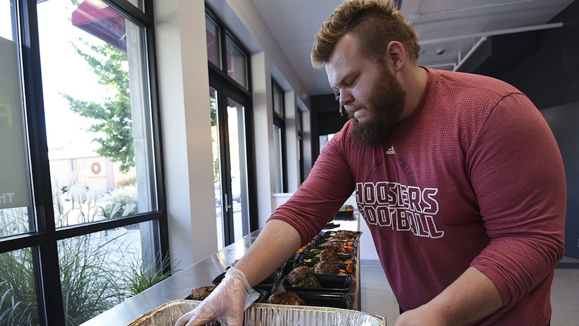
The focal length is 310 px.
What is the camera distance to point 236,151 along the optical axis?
3.58 meters

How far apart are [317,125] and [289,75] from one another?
287cm

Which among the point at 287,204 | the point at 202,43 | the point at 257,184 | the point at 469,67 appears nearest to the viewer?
the point at 287,204

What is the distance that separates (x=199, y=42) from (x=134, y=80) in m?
0.51

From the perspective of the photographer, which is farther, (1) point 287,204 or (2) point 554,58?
(2) point 554,58

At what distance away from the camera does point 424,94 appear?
33.2 inches

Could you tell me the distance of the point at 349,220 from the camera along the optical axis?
8.92 feet

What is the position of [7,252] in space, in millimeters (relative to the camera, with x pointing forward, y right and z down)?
(1220, -1103, 349)

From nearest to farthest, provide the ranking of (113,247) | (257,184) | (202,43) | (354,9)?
(354,9), (113,247), (202,43), (257,184)

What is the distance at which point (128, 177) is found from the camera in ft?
6.38

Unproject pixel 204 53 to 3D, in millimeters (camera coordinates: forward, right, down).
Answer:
(2238, -610, -784)

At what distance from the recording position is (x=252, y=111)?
393 cm

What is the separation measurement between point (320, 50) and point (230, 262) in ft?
3.30

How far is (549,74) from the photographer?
392 cm

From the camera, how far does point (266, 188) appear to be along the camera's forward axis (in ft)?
13.0

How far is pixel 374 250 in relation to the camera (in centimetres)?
373

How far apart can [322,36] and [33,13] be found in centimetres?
132

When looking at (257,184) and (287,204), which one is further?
(257,184)

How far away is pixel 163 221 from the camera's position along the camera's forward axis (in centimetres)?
207

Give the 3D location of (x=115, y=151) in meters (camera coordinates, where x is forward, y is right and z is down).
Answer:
(1.87, -1.04, -0.07)

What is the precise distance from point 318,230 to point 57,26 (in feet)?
5.18

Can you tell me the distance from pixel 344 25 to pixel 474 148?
446mm
